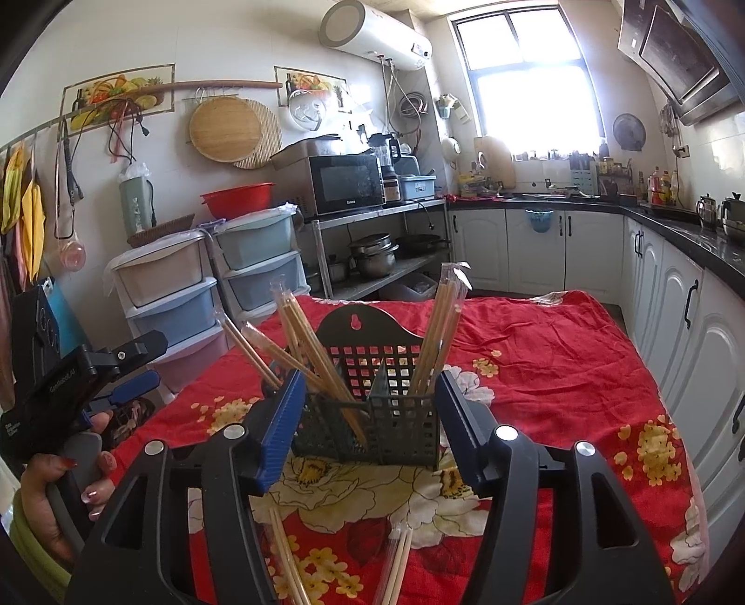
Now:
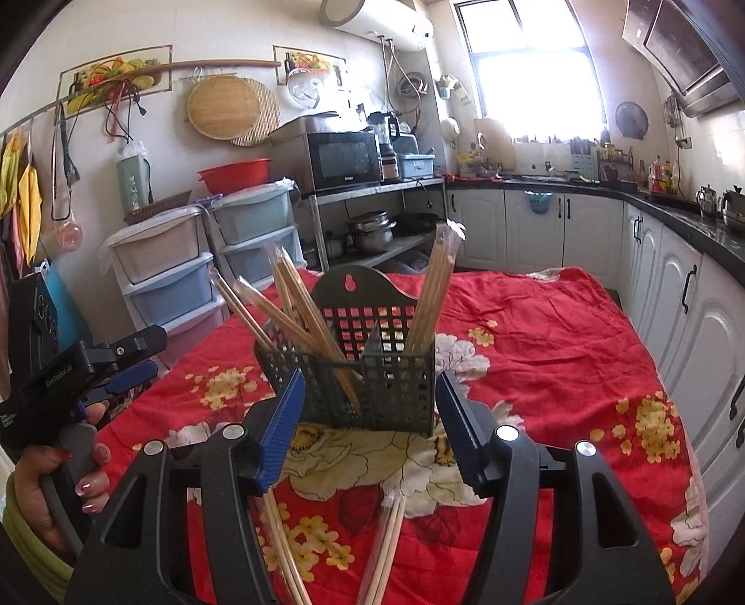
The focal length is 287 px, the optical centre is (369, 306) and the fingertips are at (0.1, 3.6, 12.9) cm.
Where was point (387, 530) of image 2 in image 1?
[395, 559]
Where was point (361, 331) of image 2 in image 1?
[367, 368]
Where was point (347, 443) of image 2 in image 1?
[355, 477]
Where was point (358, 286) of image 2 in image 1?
[364, 325]
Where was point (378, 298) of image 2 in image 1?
[384, 337]
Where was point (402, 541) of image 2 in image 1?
[409, 571]
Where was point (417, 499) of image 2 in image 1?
[423, 530]
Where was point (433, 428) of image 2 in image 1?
[438, 461]
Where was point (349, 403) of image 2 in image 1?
[355, 437]
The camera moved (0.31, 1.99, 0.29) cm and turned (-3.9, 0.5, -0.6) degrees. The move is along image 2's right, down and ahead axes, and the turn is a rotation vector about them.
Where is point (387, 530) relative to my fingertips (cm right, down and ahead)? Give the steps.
In image 1: (395, 559)
Lens distortion: too large to triangulate
Estimated depth ~ 17.8 cm
Right of the camera ~ 1.5 cm
Down from the camera ~ 18.0 cm
Offset = (right, down, depth) - fingertips = (1.5, 18.0, 17.8) - (0.1, 3.6, 12.9) = (1.4, 14.4, 4.9) cm
Between the fingers? no
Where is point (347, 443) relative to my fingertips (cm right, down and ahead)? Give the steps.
In image 1: (355, 477)
Lens distortion: too large to triangulate
Estimated depth ~ 26.6 cm
Right of the camera ~ -2.3 cm
Down from the camera ~ 13.8 cm
Offset = (right, down, depth) - fingertips = (-2.3, 13.8, 26.6) - (0.1, 3.6, 12.9) = (-2.4, 10.2, 13.7) cm
Between the fingers? no
